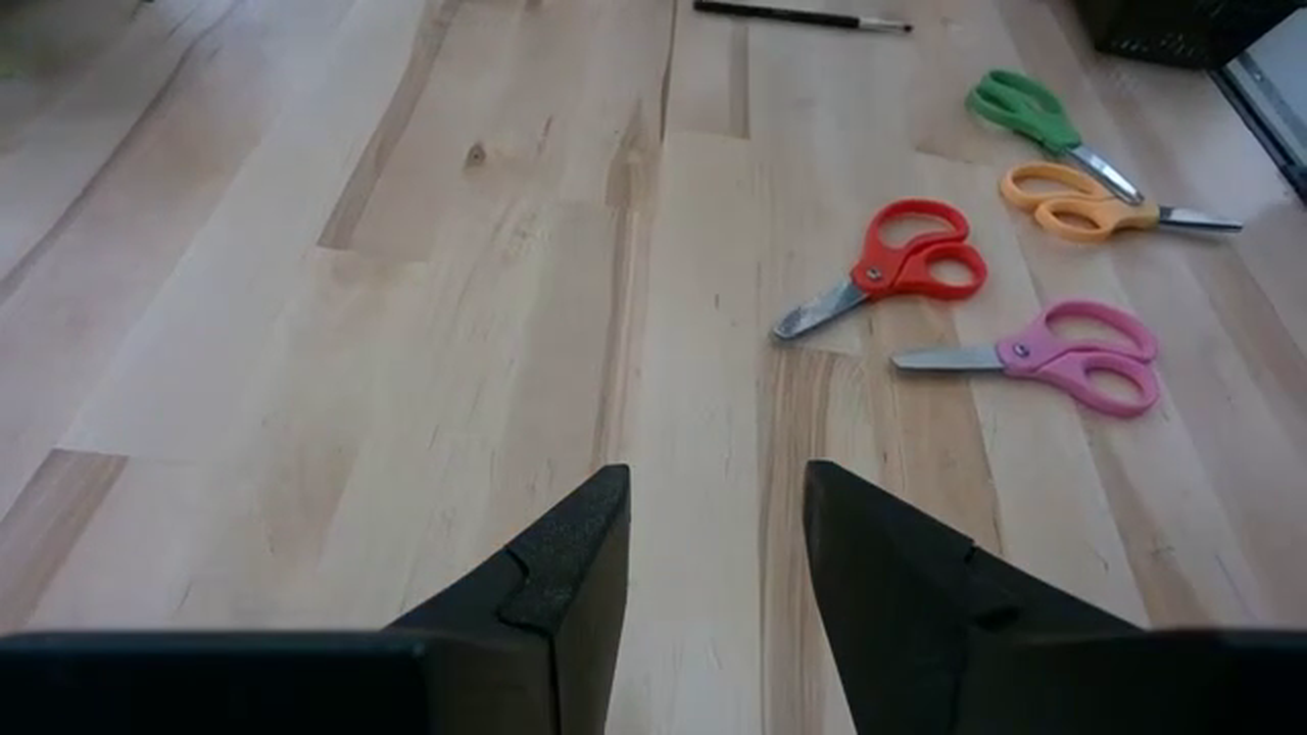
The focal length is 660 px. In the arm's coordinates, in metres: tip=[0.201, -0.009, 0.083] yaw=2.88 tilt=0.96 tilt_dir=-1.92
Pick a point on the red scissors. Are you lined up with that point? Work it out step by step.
Red scissors: pixel (889, 260)
Spot straight below the gripper: (652, 633)
Gap right in the image ≈ 0.100 m
Gap up in the image ≈ 0.154 m
Image right, in the arm's axes = (cos(yaw), sin(yaw)) = (cos(2.88), sin(2.88)) = (-0.966, 0.259)
Image up, in the arm's axes = (-sin(yaw), cos(yaw)) = (-0.259, -0.966)
Move = gap right × image right + gap up × image up = 0.100 × (-0.966, 0.259) + 0.154 × (-0.259, -0.966) = (-0.136, -0.123) m
Goal = tip + move = (0.201, -0.009) + (-0.136, -0.123) = (0.065, -0.132) m
Length of the move = √((-0.136)² + (-0.123)²) = 0.183 m
Lined up (within 0.02 m)? 0.183 ≥ 0.02, so no
